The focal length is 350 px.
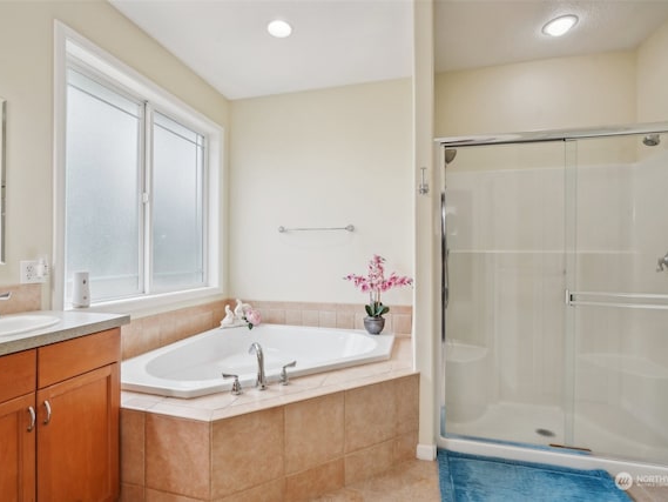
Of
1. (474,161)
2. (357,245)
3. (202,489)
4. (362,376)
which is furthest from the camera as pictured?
(357,245)

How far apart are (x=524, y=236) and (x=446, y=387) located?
42.3 inches

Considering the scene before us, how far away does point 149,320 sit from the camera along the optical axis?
2184 mm

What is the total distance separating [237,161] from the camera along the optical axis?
3069 millimetres

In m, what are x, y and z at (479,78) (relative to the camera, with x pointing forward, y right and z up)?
(2.69, 1.12, 1.33)

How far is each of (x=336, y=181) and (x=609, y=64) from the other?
6.82ft

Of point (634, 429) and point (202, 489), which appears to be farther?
point (634, 429)

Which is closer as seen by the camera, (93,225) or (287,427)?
(287,427)

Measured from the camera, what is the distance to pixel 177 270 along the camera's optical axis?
8.69ft

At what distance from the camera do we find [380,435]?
1.78m

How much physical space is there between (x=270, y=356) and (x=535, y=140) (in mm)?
2291

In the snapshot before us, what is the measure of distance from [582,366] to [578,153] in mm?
1298

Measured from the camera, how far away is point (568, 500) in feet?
5.22

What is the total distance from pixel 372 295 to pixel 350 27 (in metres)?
1.83

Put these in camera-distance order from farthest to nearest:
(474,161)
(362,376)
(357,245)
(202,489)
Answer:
(357,245), (474,161), (362,376), (202,489)

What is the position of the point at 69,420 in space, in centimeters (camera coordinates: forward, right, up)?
(122, -95, -61)

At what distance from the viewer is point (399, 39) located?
227 centimetres

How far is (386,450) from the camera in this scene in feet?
5.88

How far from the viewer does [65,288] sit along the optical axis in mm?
1722

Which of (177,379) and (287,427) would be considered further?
(177,379)

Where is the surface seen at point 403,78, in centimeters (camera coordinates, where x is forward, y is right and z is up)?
(273, 54, 135)

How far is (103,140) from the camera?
203 centimetres

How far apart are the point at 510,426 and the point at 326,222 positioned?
6.19 feet
